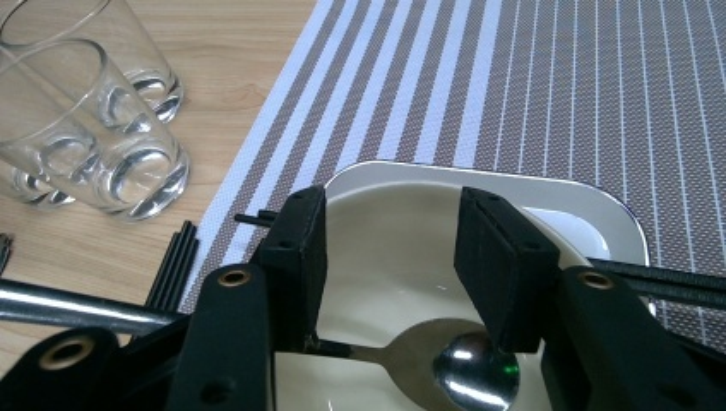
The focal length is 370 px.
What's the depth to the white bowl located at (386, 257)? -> 15.7 cm
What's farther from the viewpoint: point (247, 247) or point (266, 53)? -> Point (266, 53)
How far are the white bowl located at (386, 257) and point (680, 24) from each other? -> 24.7 cm
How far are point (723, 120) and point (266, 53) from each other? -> 29.6 cm
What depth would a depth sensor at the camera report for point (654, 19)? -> 24.0 cm
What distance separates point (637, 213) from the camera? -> 18.1 cm
